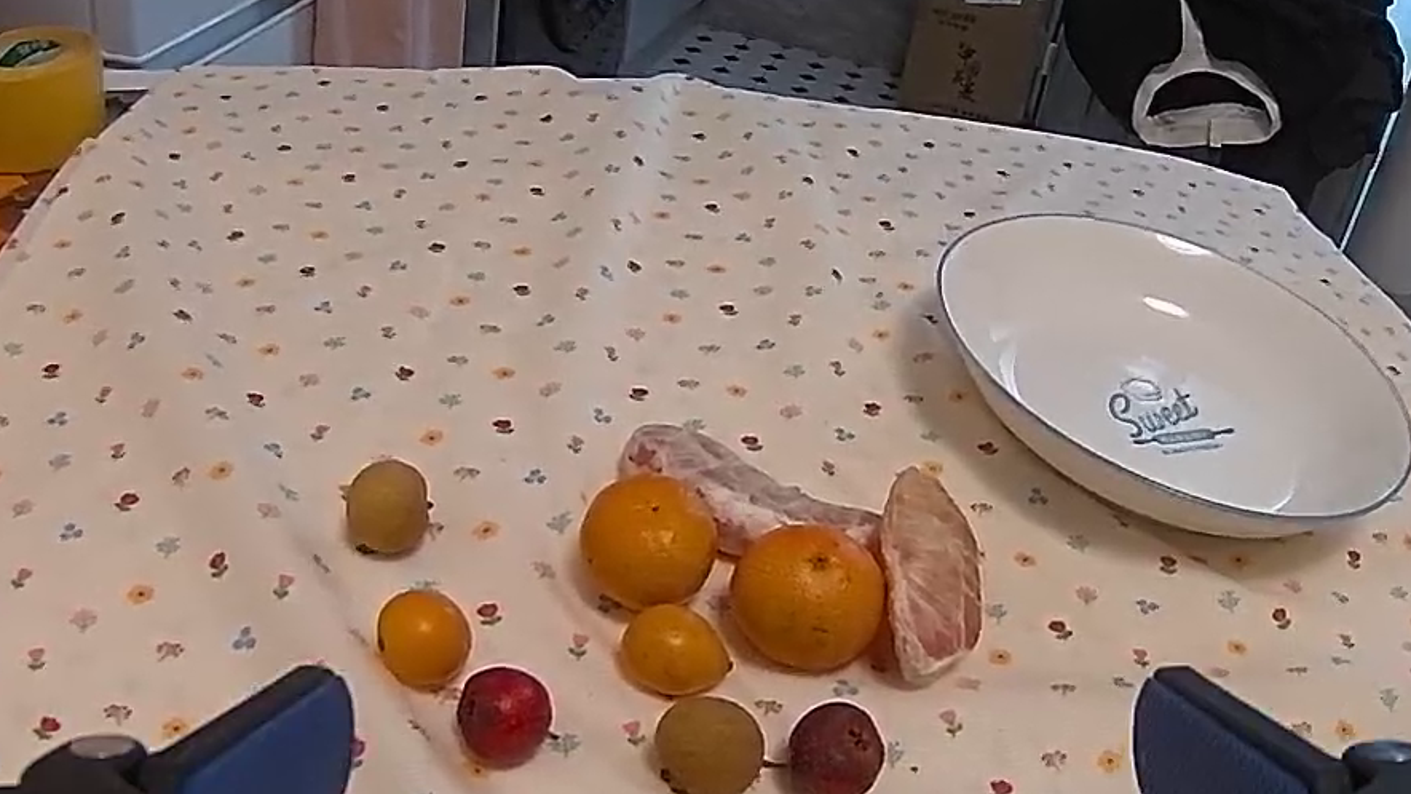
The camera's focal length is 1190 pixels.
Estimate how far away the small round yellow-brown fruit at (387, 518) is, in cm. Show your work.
True span ~ 2.9 cm
Opposite edges: (387, 459), (387, 556)
Apparent span = 556 - 459 = 97 px
Distance = focal length * true span / apparent span = 1190 * 2.9 / 97 = 35.6 cm
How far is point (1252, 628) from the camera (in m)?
0.377
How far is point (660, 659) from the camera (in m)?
0.311
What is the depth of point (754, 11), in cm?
294.1
